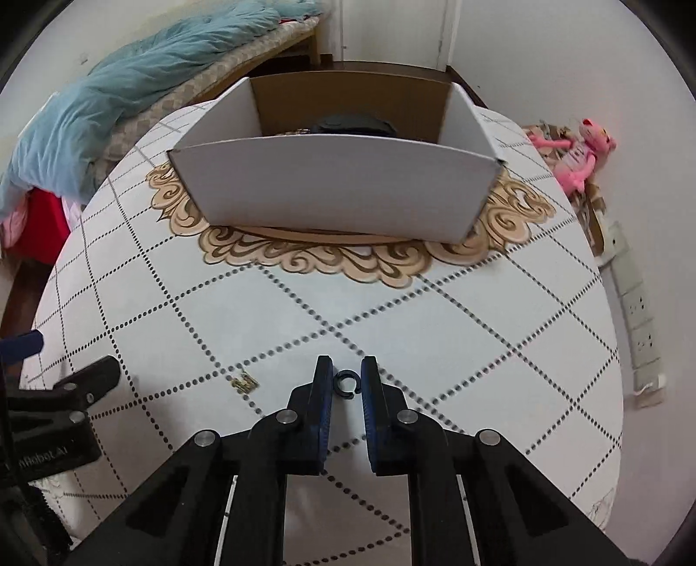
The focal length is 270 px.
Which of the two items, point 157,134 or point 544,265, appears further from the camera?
point 157,134

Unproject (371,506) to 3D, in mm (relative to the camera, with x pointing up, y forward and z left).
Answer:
(-100, 98, -12)

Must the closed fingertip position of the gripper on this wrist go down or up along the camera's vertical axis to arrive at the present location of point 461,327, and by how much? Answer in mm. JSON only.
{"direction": "up", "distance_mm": 19}

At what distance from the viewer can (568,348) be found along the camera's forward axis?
130 millimetres

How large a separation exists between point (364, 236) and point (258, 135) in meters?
0.15

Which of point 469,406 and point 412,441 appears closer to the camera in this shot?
point 412,441

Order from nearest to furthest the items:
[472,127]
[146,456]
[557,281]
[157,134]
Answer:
[146,456] → [472,127] → [557,281] → [157,134]

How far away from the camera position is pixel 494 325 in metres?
0.14

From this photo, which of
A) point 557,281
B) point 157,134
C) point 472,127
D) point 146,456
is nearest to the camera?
point 146,456

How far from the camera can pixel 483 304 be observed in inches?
5.72

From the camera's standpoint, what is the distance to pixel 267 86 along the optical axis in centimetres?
17.1

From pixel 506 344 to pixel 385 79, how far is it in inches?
8.29

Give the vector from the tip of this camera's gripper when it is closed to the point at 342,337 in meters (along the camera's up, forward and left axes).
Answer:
(0.015, 0.008, 0.003)

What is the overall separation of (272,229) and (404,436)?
0.479 ft

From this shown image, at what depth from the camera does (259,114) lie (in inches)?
7.71

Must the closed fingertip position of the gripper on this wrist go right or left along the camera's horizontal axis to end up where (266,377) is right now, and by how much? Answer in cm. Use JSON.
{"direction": "left", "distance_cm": 4.1}

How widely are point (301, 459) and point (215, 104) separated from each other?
0.21 m

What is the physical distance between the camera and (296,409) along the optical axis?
84 mm

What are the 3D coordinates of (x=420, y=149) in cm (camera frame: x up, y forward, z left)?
(6.6, 10.5, -3.4)

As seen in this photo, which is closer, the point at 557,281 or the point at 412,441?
the point at 412,441

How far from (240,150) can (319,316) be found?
97 millimetres

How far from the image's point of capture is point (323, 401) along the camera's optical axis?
0.294ft

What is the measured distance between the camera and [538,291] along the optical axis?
14.9 cm

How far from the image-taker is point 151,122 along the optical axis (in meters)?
0.36

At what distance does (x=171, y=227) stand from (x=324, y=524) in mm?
224

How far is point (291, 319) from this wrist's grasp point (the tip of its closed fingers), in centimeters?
4.0

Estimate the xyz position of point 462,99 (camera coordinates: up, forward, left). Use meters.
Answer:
(0.137, 0.138, -0.082)
